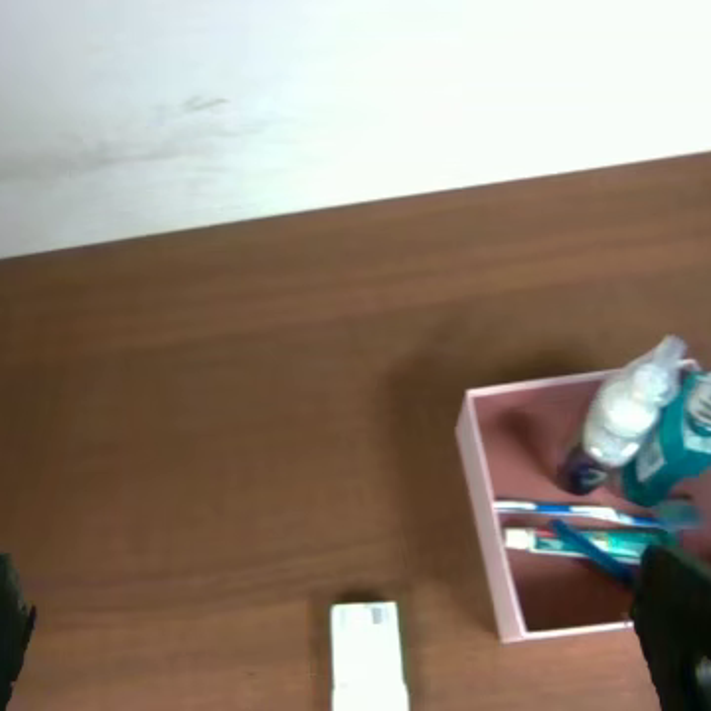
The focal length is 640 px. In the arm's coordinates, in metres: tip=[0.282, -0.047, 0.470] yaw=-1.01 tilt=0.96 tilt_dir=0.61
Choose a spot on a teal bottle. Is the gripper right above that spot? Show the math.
Teal bottle: at (684, 443)
Spot straight below the gripper: (377, 681)
Error right in the picture ≈ 0.225 m
Error up in the picture ≈ 0.149 m
Picture right, in the arm's axes = (cos(yaw), sin(yaw)) = (cos(-1.01), sin(-1.01)) = (0.532, -0.847)
Picture up, in the arm's axes = (-sin(yaw), cos(yaw)) = (0.847, 0.532)
Move = error right * picture right + error up * picture up = 0.225 * (0.532, -0.847) + 0.149 * (0.847, 0.532) = (0.246, -0.111) m
Target = tip + move = (0.282, -0.047) + (0.246, -0.111) = (0.528, -0.158) m
Distance to move = sqrt(0.246^2 + (-0.111)^2) = 0.270 m
Lined up (within 0.02 m)? 0.270 >= 0.02, so no
